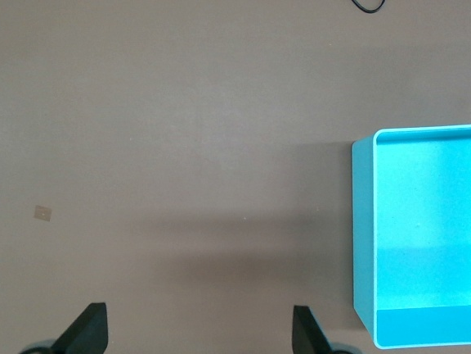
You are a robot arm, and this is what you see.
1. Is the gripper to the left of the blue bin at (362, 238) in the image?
Yes.
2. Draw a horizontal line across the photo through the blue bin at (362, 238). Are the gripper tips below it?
Yes.
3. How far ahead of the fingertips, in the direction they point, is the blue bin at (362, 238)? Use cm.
33.2 cm.
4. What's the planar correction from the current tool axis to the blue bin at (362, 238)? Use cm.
Right: 23.5 cm; down: 4.3 cm.
